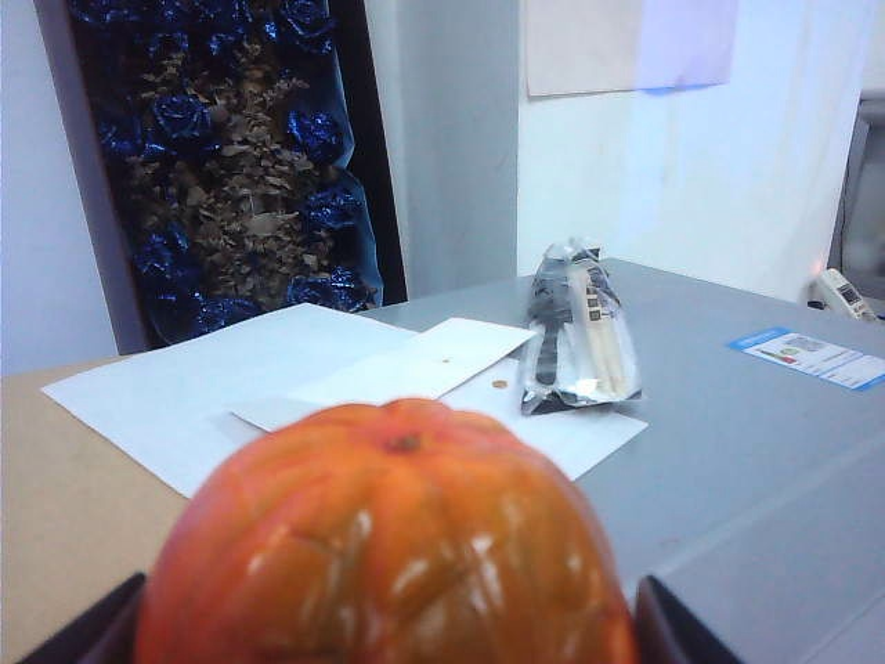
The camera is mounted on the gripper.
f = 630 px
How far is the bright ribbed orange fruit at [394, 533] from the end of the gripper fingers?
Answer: approximately 2.8 centimetres
